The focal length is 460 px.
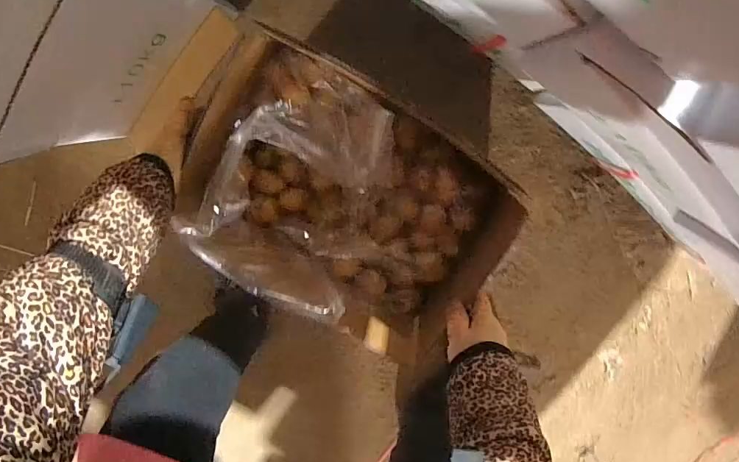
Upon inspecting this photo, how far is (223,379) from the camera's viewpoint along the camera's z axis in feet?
1.916

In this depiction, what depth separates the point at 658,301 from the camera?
0.816 m

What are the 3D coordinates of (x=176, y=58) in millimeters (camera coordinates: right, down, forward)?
(-254, -233, 535)

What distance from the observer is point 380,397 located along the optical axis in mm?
902

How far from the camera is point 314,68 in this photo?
0.531 meters

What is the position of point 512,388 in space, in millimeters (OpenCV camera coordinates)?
(140, 151, 406)

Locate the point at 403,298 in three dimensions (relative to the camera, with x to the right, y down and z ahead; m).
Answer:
(0.049, 0.095, 0.641)

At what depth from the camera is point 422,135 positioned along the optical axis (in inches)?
24.30

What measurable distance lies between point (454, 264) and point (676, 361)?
69.3 cm

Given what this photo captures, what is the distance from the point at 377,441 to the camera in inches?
36.90

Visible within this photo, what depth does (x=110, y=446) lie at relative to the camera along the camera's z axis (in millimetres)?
380

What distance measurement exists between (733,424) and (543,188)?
3.304ft

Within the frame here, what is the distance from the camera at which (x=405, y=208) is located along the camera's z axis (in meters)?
0.616

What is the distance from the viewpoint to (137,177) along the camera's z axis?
376 mm
